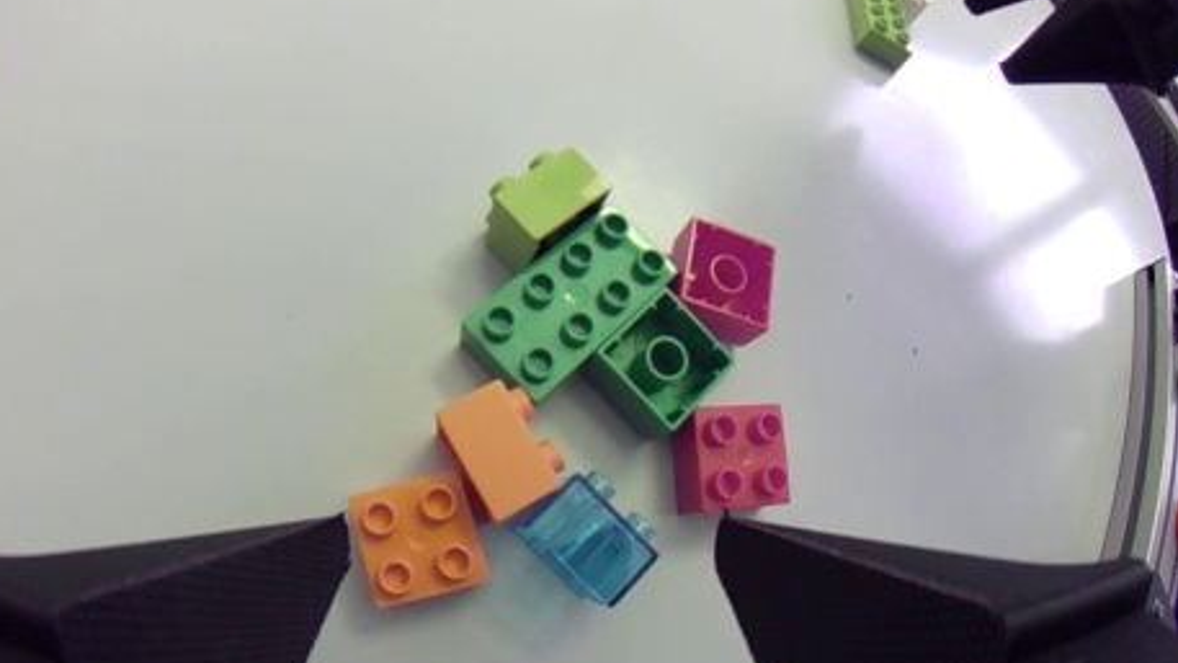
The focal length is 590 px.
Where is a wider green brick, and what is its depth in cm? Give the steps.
Position in the image: (581, 292)
Opposite edges: (531, 263), (600, 343)
Span in pixels = √((600 - 531)² + (343 - 263)²) = 106 px
Actual span ≈ 3.1 cm
Depth = focal length × actual span / span in pixels = 590 × 3.1 / 106 = 17.3 cm
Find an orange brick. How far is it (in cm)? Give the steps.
Position in the image: (408, 517)
Opposite edges: (403, 482), (431, 595)
Span in pixels = √((431 - 403)² + (595 - 482)²) = 116 px
Actual span ≈ 3.1 cm
Depth = focal length × actual span / span in pixels = 590 × 3.1 / 116 = 15.8 cm
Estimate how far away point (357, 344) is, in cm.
17.8
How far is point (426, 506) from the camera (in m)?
0.147
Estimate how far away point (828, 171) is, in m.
0.223
